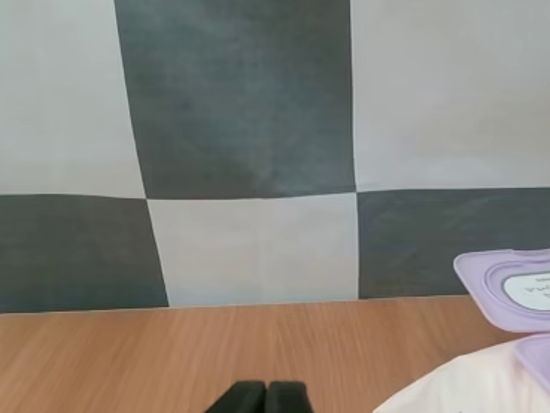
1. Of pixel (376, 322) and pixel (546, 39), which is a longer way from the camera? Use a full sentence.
Between pixel (376, 322) and pixel (546, 39), the object deeper in the scene is pixel (376, 322).
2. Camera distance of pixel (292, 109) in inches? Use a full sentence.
The image puts pixel (292, 109) at a depth of 16.4 inches.
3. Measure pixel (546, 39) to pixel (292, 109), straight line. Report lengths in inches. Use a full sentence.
As the crow flies, pixel (546, 39) to pixel (292, 109) is 6.8 inches.
